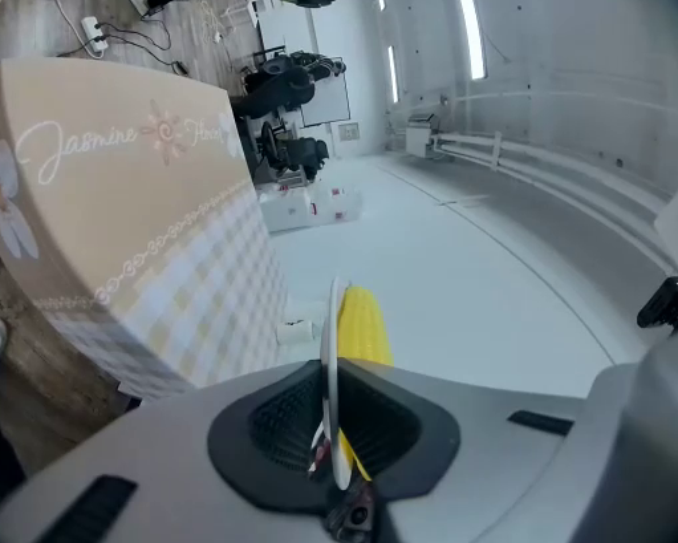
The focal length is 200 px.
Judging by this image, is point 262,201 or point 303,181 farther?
point 303,181

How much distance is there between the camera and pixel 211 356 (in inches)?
11.94

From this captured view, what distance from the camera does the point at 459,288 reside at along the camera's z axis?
903mm

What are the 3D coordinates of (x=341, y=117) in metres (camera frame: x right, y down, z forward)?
(0.080, -2.525, 2.783)

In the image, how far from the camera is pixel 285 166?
217.7 centimetres

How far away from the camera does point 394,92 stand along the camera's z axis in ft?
9.79

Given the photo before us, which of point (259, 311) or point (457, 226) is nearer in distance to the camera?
point (259, 311)

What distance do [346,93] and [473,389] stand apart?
3774 millimetres

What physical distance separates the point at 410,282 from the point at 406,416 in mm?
983

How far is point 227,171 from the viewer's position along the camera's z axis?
0.44 m

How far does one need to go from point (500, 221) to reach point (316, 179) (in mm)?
2445

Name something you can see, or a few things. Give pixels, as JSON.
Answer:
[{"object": "corn", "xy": [364, 323]}]

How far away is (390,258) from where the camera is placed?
1.15m

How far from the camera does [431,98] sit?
252.1cm

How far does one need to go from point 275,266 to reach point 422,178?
2.40 m

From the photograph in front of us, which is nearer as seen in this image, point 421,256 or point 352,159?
point 421,256

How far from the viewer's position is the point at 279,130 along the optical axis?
2.12m

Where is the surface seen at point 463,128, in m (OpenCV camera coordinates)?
(1.822, -2.015, 2.242)
